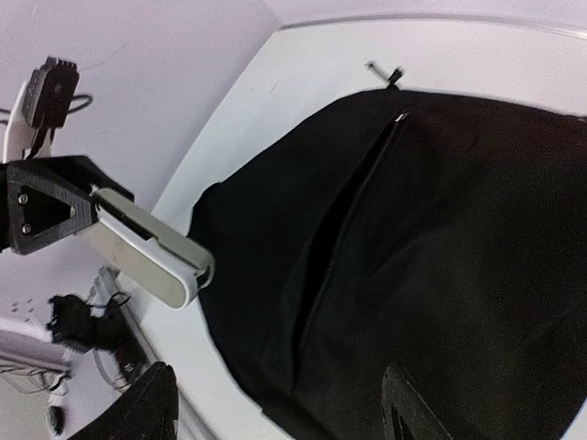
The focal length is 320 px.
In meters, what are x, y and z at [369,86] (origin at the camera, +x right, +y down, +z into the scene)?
(0.123, -0.201, 0.435)

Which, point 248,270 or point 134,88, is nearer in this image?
point 248,270

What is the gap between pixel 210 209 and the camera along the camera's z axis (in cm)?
33.8

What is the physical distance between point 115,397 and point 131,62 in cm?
66.0

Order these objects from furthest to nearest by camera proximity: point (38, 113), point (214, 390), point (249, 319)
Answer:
point (214, 390), point (249, 319), point (38, 113)

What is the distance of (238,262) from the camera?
30.0cm

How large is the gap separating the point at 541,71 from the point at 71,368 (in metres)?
1.096

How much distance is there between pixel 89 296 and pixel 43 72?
636mm

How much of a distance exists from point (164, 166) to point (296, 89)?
13.36 inches

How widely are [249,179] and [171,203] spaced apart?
1.235 ft

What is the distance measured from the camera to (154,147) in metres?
0.634

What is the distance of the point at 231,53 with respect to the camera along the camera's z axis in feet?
2.217

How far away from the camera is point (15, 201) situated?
0.525 ft

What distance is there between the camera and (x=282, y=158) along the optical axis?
0.274 metres

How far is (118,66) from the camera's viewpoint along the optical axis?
519mm

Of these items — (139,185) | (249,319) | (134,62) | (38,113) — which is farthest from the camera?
(139,185)

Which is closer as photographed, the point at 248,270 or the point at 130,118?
the point at 248,270

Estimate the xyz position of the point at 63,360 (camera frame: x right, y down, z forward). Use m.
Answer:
(-0.577, 0.362, 0.620)

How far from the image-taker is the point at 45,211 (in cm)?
18.0

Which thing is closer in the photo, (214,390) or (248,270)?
(248,270)

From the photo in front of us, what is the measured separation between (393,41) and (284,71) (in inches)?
8.97

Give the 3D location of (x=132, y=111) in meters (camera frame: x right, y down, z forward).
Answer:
(-0.319, -0.226, 0.574)

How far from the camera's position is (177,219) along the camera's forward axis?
579 mm
